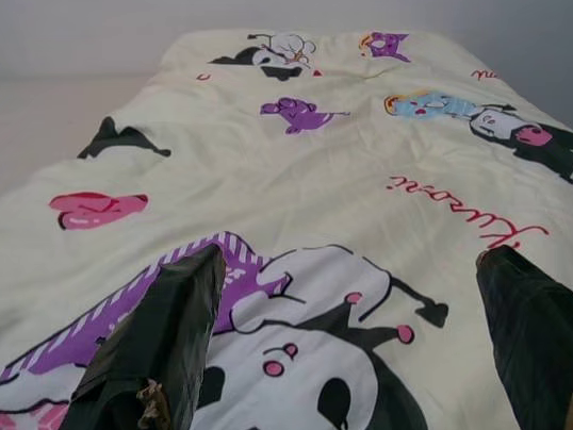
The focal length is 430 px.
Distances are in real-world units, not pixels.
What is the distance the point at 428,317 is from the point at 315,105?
404 millimetres

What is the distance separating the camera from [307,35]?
0.871 metres

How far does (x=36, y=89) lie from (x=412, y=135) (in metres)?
0.769

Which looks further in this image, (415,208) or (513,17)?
(513,17)

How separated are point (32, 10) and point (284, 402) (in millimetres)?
1012

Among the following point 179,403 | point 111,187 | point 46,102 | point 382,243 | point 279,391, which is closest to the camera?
point 179,403

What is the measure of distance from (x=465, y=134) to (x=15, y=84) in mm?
909

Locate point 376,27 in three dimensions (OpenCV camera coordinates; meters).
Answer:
(0.191, -0.399, 0.898)

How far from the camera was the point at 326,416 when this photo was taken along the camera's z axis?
20.8 centimetres

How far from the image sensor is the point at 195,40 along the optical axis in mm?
861

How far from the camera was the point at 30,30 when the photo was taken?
92.8cm

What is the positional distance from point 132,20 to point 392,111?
63.5cm

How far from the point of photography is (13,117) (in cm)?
75.9

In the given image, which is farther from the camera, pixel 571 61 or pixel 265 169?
pixel 571 61

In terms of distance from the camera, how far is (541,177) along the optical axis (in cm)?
39.9

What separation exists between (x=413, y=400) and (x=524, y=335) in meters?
0.150

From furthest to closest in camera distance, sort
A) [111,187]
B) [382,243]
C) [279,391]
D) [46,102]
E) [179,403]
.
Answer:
[46,102]
[111,187]
[382,243]
[279,391]
[179,403]

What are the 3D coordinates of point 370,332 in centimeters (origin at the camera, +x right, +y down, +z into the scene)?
(4.7, 6.7, 24.2)

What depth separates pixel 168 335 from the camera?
7.2cm

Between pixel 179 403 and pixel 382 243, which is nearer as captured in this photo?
pixel 179 403

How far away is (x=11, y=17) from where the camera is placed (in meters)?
0.916

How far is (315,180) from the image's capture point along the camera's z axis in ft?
1.315

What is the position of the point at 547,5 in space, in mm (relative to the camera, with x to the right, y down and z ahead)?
(543, -435, 857)
